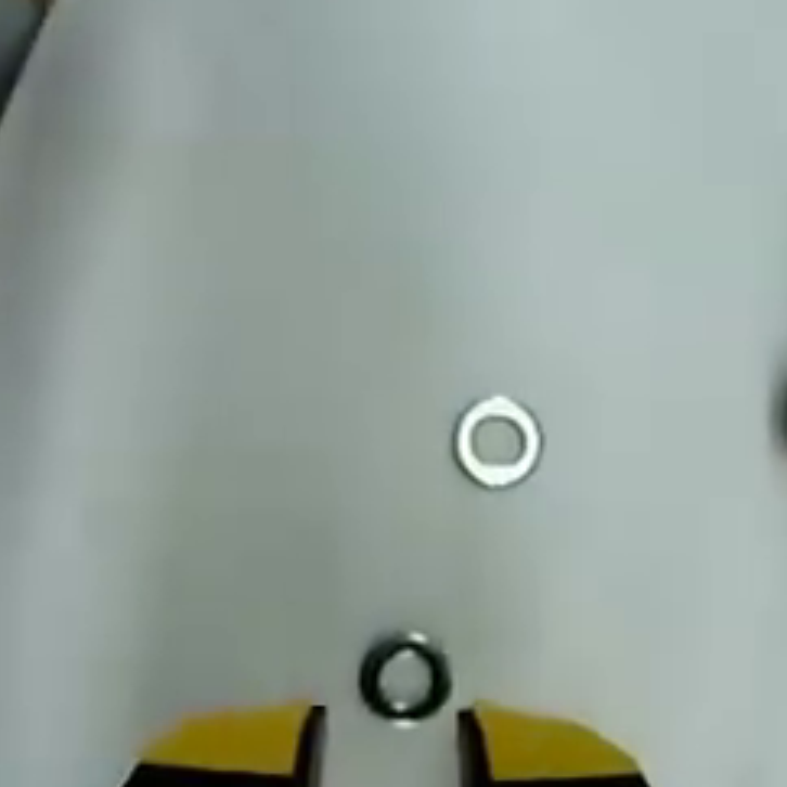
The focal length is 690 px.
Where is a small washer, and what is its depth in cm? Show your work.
Position in the image: (486, 473)
Endpoints: (466, 411), (528, 473)
Size in the image = √((528 − 466)² + (473 − 411)²) = 88 px
Actual size ≈ 1.9 cm
Depth = focal length × actual size ÷ size in the image = 690 × 1.9 ÷ 88 = 14.9 cm
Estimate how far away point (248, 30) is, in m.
0.177
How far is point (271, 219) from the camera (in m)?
0.161
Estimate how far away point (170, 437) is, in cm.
15.1
